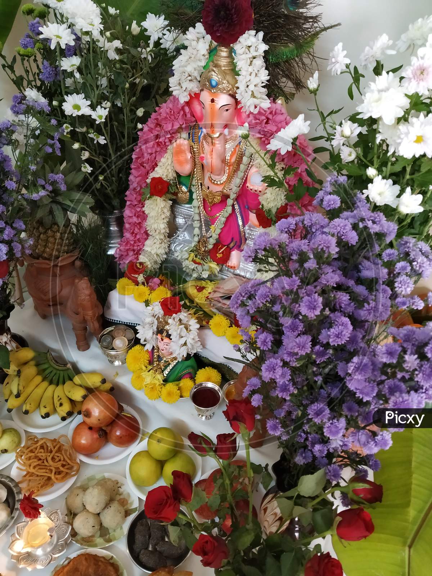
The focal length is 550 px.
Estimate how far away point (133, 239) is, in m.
1.452
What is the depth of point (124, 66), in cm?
130.0
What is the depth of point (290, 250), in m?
0.808
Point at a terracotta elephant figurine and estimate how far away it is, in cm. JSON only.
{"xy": [65, 295], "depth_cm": 131.9}
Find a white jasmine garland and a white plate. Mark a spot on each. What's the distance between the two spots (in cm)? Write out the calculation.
White jasmine garland: at (251, 71), depth ~ 113.7 cm
White plate: at (161, 481), depth ~ 113.8 cm
Gap across the image ~ 87.3 cm
Depth gap = 113.8 - 113.7 = 0.1 cm
Distance = sqrt(gap across the image**2 + depth gap**2) = sqrt(87.3**2 + 0.1**2) = 87.3 cm
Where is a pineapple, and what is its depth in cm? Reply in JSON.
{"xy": [50, 239], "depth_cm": 130.7}
